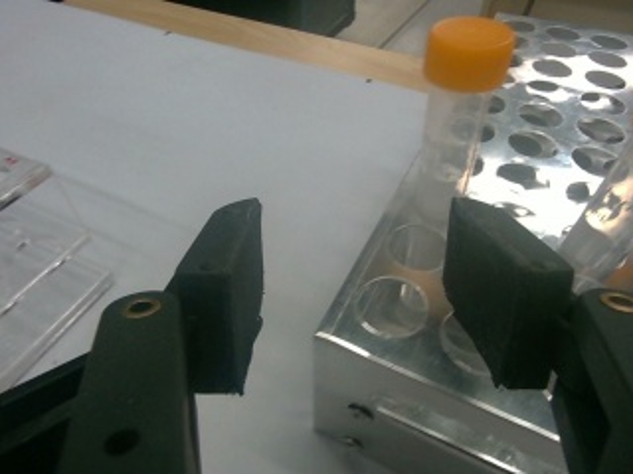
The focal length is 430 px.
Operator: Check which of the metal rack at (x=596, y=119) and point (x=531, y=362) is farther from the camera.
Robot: The metal rack at (x=596, y=119)
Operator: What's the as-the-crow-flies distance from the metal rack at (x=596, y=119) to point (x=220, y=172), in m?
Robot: Approx. 0.196m
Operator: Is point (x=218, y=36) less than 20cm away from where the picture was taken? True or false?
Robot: False
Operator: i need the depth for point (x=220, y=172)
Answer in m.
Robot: Approx. 0.263m
